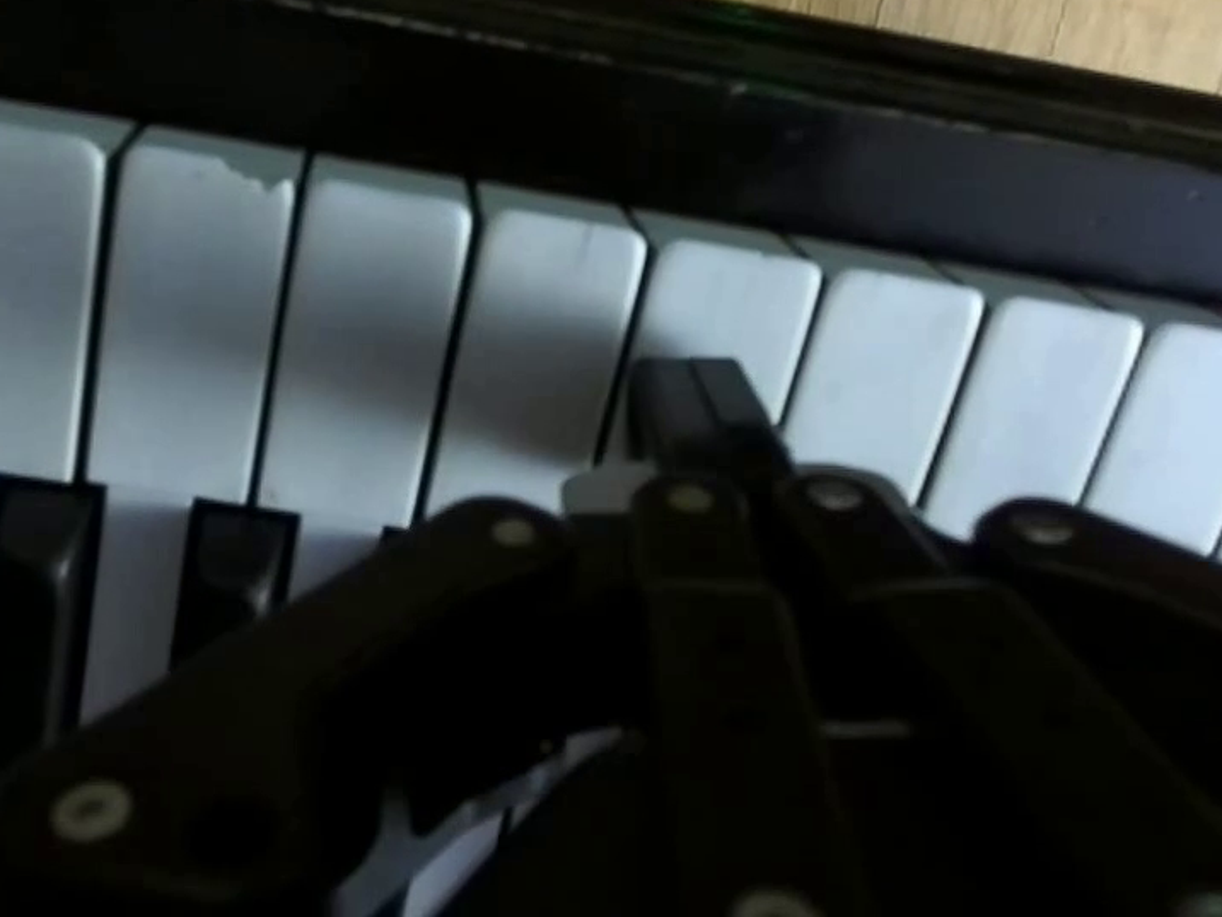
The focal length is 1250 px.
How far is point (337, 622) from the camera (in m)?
0.11
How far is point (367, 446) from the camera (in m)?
0.17
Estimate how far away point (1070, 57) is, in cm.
91.4
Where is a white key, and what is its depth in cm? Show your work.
Pixel: (386, 219)
Opposite edges: (277, 370), (437, 398)
Span in the image = sqrt((437 - 277)**2 + (398 - 370)**2) = 162 px
Actual span ~ 2.2 cm
Depth = focal length * actual span / span in the image = 1250 * 2.2 / 162 = 17.0 cm
